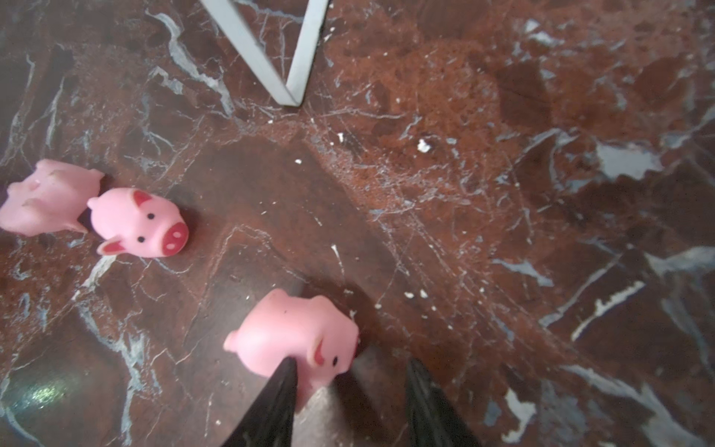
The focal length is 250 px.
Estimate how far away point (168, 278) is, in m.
0.143
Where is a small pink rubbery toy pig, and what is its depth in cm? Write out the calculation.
Position in the image: (140, 224)
Opposite edges: (137, 189), (137, 255)
Size in pixels = 255 - 189 = 66 px
True size ≈ 3.1 cm
Distance from the camera = focal length * true size / size in pixels = 250 * 3.1 / 66 = 11.7 cm
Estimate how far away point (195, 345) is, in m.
0.131
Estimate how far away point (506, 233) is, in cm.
10.6
